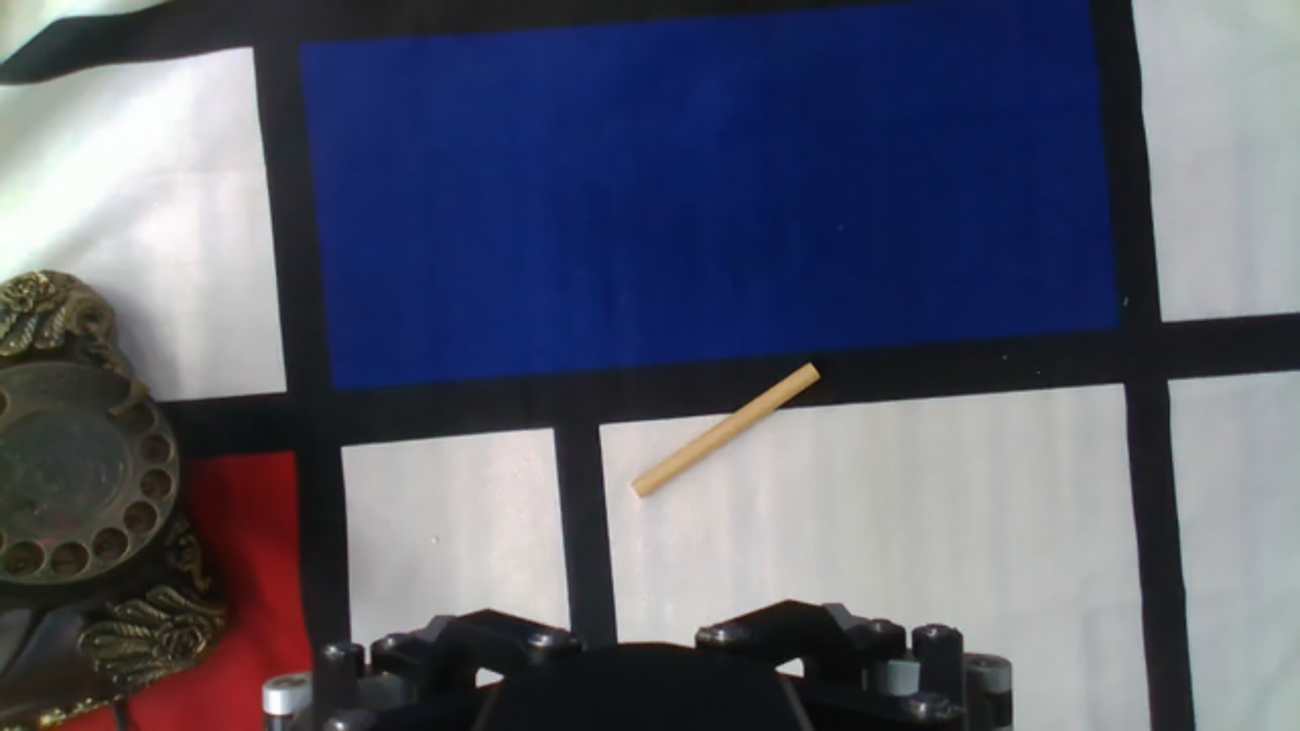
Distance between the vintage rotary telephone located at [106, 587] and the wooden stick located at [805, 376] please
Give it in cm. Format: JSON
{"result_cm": 30.0}

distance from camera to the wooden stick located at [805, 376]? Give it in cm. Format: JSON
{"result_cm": 42.2}

